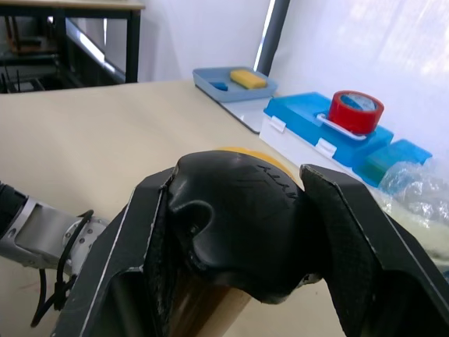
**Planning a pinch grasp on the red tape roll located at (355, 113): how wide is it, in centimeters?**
It measures about 8.9 centimeters.

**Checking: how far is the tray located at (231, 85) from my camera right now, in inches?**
About 34.4 inches.

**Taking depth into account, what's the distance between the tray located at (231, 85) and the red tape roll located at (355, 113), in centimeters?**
Estimated: 39.6 centimeters.

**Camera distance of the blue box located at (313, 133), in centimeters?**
Depth: 56.6 centimeters.

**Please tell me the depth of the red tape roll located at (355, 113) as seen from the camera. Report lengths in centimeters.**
Looks like 55.8 centimeters.

